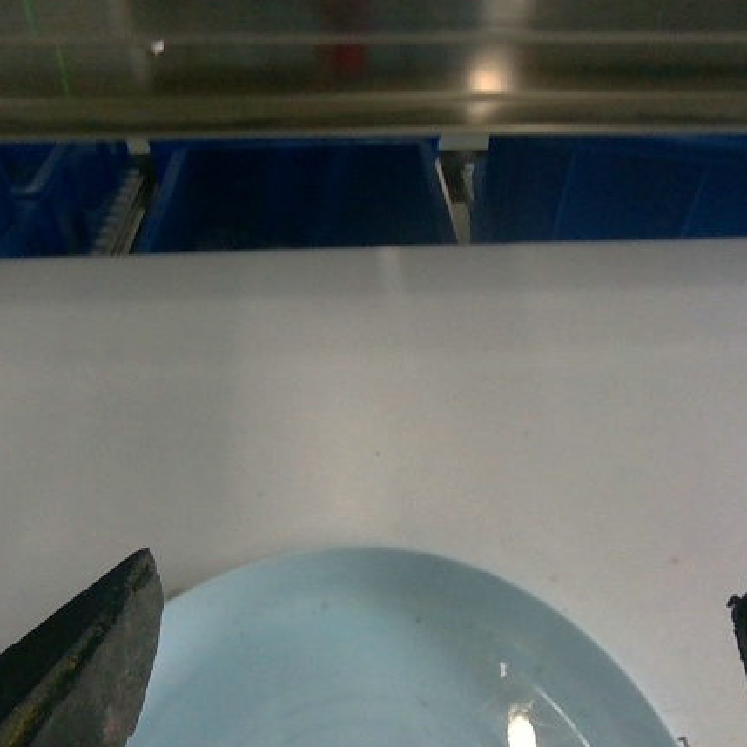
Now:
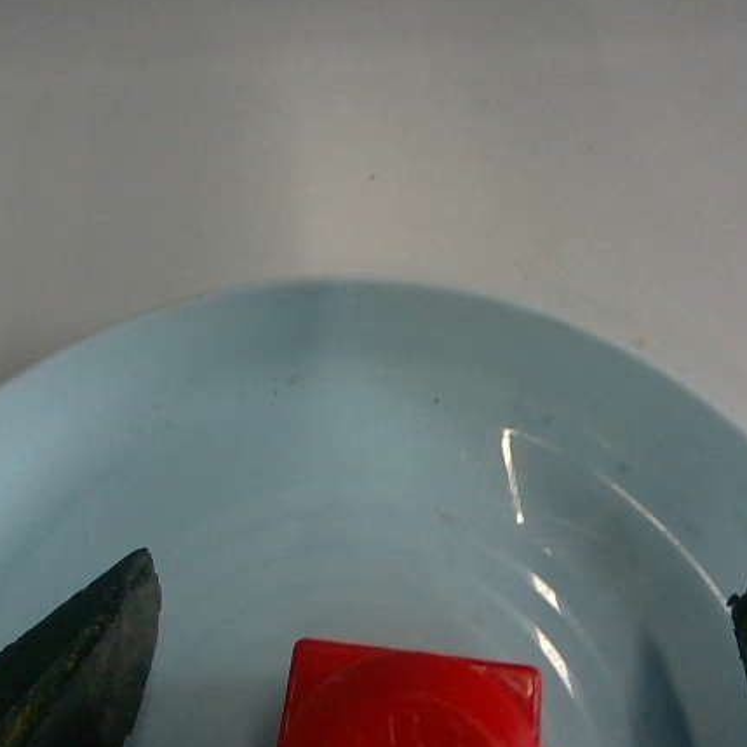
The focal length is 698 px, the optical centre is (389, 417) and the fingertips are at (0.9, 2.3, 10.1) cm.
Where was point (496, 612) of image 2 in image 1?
out of view
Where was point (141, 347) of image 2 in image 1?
[228, 586]
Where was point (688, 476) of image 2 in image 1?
[578, 679]
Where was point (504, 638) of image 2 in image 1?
out of view
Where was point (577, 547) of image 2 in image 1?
[509, 727]
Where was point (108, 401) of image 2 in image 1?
[206, 621]
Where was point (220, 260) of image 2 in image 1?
[273, 512]
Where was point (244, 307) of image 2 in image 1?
[297, 561]
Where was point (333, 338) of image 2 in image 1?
[353, 579]
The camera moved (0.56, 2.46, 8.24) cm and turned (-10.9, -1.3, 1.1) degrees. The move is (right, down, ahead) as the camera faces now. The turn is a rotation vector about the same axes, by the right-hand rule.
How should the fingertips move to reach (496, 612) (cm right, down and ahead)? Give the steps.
Match in image 1: out of view, so can't triangulate
Depth by eye ≈ 12.3 cm
Right of the camera = (x - centre x) * depth / focal length = (496 - 389) * 12.3 / 698 = 1.9 cm
Down from the camera = (y - centre y) * depth / focal length = (612 - 417) * 12.3 / 698 = 3.4 cm
Offset = (right, down, depth) - fingertips = (1.9, 3.4, 12.3) - (0.9, 2.3, 10.1) = (1.0, 1.1, 2.2) cm
Between the fingers? no
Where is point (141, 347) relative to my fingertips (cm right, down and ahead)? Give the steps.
Match in image 1: (228, 586)
Lens distortion: small
Corrected for the turn = (228, 586) rotated by (10.9, 1.3, -1.1) degrees = (251, 452)
Parallax in x = 251 - 141 = 110 px
Pixels from centre = 251 - 389 = -138 px
Depth = (focal length * move right - pixels from centre * move ahead) / parallax = (698 * 0.56 - (-138) * 8.24) / 110 = (390.88 - (-1137.12)) / 110 = 1528 / 110 = 13.9 cm
Right of the camera = (x - centre x) * depth / focal length = (141 - 389) * 13.9 / 698 = -4.9 cm
Down from the camera = (y - centre y) * depth / focal length = (347 - 417) * 13.9 / 698 = -1.4 cm
Offset = (right, down, depth) - fingertips = (-4.9, -1.4, 13.9) - (0.9, 2.3, 10.1) = (-5.8, -3.7, 3.8) cm
Between the fingers? no
